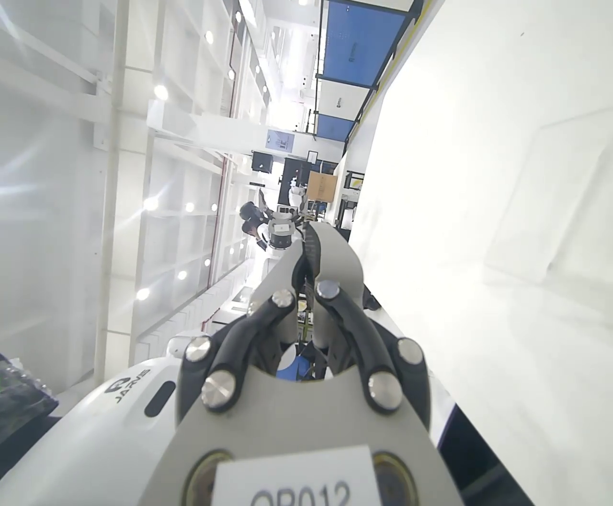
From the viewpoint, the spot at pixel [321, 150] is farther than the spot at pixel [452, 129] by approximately four hundred fifty-six centimetres.
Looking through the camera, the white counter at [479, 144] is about twenty-four centimetres away.
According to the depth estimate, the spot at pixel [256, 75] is five hundred seventy-nine centimetres from the camera.
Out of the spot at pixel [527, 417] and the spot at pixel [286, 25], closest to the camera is the spot at pixel [527, 417].
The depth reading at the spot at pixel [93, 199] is three hundred ninety-five centimetres.
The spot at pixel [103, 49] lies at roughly three hundred fifty-two centimetres from the camera.
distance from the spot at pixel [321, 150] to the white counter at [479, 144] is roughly five hundred centimetres
